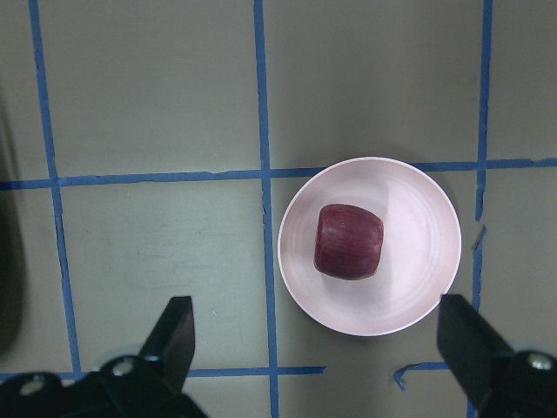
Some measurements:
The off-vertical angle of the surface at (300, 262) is 73°.
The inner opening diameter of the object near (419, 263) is 7 inches.
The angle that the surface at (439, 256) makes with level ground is 40°.
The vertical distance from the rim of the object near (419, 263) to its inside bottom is 1 inch.
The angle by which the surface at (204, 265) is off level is 0°.
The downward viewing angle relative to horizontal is 81°.
